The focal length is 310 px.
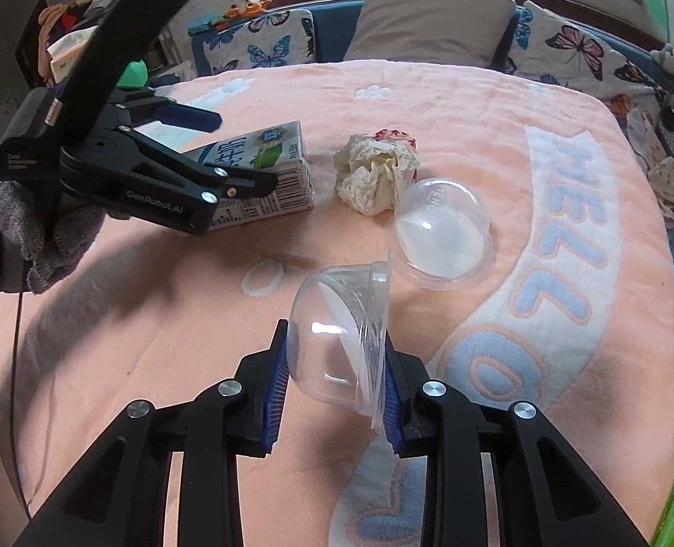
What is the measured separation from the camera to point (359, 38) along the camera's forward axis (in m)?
0.85

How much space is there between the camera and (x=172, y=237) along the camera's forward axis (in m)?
0.22

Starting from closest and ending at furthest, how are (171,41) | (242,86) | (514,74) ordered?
1. (242,86)
2. (514,74)
3. (171,41)

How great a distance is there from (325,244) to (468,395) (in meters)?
0.12

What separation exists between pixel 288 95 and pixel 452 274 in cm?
32.4

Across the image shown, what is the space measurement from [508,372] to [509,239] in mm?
86

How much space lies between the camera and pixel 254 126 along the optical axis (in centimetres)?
31.0

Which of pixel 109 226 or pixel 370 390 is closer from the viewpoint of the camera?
pixel 370 390

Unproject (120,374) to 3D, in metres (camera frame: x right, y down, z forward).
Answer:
(-0.141, 0.070, 0.159)

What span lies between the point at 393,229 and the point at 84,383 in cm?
24.5

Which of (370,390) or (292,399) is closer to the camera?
(370,390)

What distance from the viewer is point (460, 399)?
74 mm

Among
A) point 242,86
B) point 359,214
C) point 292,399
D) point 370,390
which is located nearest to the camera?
point 370,390

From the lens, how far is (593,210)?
0.17 m

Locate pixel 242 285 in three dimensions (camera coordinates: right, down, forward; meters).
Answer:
(-0.058, 0.008, 0.184)

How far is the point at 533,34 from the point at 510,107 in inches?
30.09

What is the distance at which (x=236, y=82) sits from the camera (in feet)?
1.45

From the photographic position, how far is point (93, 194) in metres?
0.10

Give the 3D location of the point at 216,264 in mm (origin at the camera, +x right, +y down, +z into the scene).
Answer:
(-81, -5, 198)

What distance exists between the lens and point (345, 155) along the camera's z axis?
18.9cm

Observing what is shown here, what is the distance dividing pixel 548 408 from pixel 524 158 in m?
0.20

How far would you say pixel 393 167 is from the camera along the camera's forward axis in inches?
6.34

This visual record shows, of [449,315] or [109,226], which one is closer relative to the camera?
[449,315]
